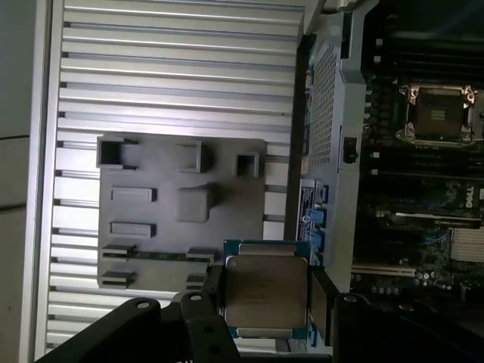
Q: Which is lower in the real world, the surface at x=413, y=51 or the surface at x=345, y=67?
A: the surface at x=413, y=51
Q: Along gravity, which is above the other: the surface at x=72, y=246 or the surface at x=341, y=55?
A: the surface at x=341, y=55
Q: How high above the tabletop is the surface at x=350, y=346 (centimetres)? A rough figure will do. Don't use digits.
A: thirty centimetres
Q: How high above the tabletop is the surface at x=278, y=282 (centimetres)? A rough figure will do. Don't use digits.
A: twenty-four centimetres
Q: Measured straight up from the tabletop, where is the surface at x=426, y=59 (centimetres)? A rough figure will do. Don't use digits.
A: two centimetres
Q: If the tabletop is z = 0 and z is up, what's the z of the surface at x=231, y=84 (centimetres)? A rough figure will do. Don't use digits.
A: zero centimetres
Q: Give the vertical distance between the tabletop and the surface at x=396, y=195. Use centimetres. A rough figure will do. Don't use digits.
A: two centimetres
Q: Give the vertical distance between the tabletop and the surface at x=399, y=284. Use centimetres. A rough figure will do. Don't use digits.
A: two centimetres
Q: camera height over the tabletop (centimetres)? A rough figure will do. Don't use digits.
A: forty centimetres
